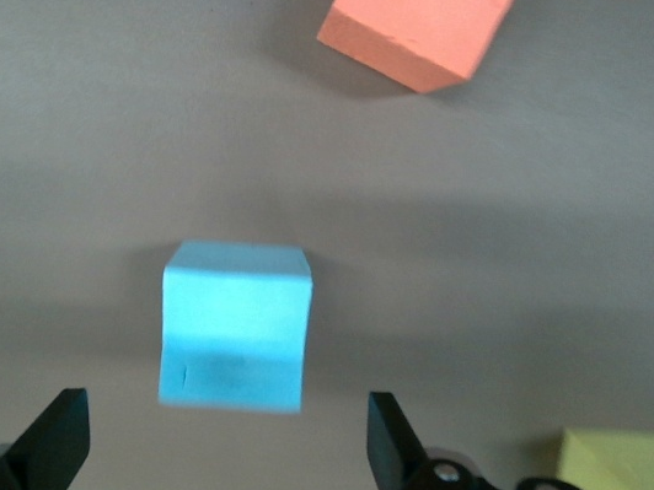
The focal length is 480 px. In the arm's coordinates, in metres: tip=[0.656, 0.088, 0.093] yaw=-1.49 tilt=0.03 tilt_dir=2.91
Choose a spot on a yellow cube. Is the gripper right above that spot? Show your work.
Yellow cube: pixel (605, 473)
Going straight down, the gripper lands at: (238, 355)
Offset right in the image ≈ 0.189 m
Offset up in the image ≈ -0.083 m
Image right, in the arm's axes = (cos(yaw), sin(yaw)) = (cos(-1.49), sin(-1.49)) = (0.081, -0.997)
Image up, in the arm's axes = (-sin(yaw), cos(yaw)) = (0.997, 0.081)
Move = offset right * image right + offset up * image up = 0.189 * (0.081, -0.997) + (-0.083) * (0.997, 0.081) = (-0.067, -0.195) m
Target = tip + move = (0.656, 0.088) + (-0.067, -0.195) = (0.589, -0.107) m
Distance to move = sqrt((-0.067)^2 + (-0.195)^2) = 0.206 m
Lined up (within 0.02 m)? 0.206 >= 0.02, so no
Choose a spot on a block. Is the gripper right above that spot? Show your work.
Block: pixel (234, 326)
Going straight down, the gripper lands at: (238, 355)
Offset right in the image ≈ -0.001 m
Offset up in the image ≈ 0.013 m
Image right, in the arm's axes = (cos(yaw), sin(yaw)) = (cos(-1.49), sin(-1.49)) = (0.081, -0.997)
Image up, in the arm's axes = (-sin(yaw), cos(yaw)) = (0.997, 0.081)
Move = offset right * image right + offset up * image up = -0.001 * (0.081, -0.997) + 0.013 * (0.997, 0.081) = (0.013, 0.002) m
Target = tip + move = (0.656, 0.088) + (0.013, 0.002) = (0.669, 0.090) m
Distance to move = sqrt(0.013^2 + 0.002^2) = 0.013 m
Lined up (within 0.02 m)? 0.013 < 0.02, so yes
